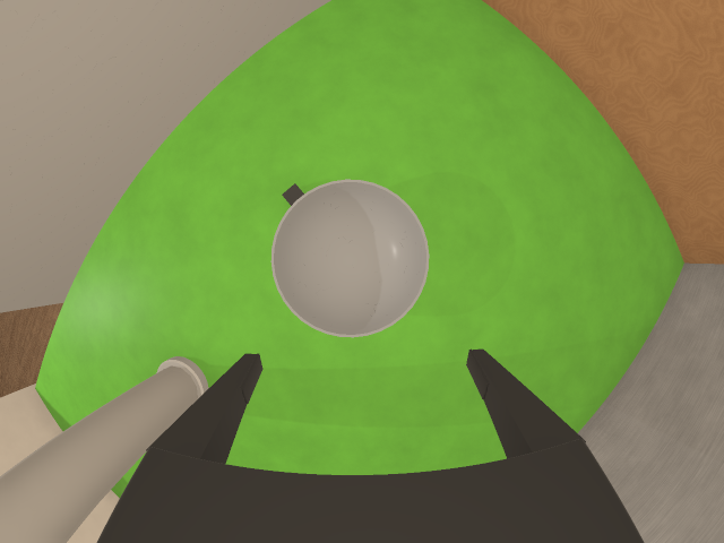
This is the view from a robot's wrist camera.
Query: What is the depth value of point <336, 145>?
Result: About 0.385m.
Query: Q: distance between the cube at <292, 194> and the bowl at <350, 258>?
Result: About 0.110m.
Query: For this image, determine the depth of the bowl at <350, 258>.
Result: About 0.386m.
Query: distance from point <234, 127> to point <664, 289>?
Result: About 0.848m.
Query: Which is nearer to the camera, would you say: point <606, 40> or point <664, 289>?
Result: Point <606, 40>.
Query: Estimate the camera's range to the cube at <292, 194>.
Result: About 0.364m.
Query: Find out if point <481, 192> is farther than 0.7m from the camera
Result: No.
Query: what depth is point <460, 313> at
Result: About 0.395m.
